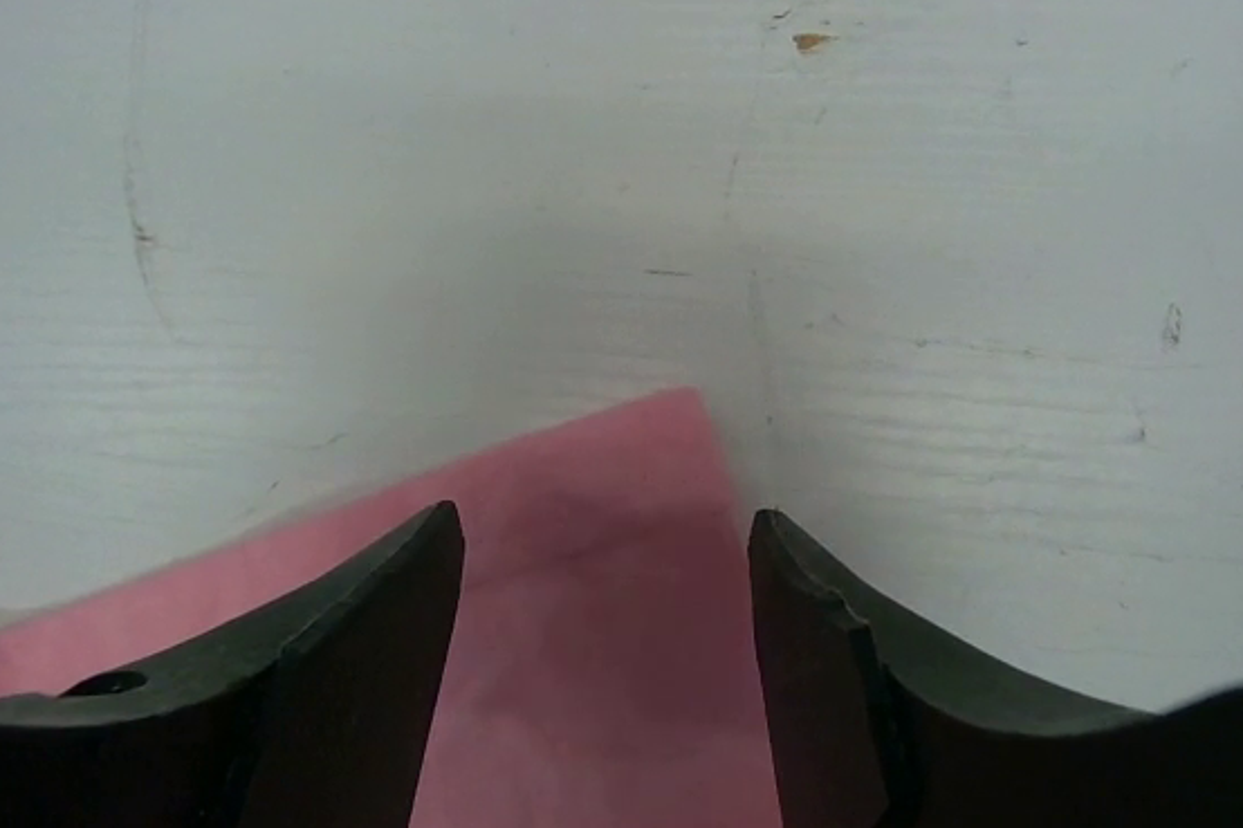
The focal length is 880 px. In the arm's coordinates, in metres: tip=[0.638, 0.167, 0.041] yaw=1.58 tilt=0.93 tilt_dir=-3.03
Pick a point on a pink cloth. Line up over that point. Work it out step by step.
Pink cloth: at (597, 811)
Spot straight below the gripper: (615, 525)
Error right in the image ≈ -0.003 m
Error up in the image ≈ -0.053 m
Image right, in the arm's axes = (cos(yaw), sin(yaw)) = (cos(1.58), sin(1.58)) = (-0.009, 1.000)
Image up, in the arm's axes = (-sin(yaw), cos(yaw)) = (-1.000, -0.009)
Move = error right * image right + error up * image up = -0.003 * (-0.009, 1.000) + (-0.053) * (-1.000, -0.009) = (0.053, -0.003) m
Goal = tip + move = (0.638, 0.167) + (0.053, -0.003) = (0.691, 0.164) m
Length of the move = sqrt(0.053^2 + (-0.003)^2) = 0.053 m
Lined up before the move (within 0.02 m)? 0.053 >= 0.02, so no
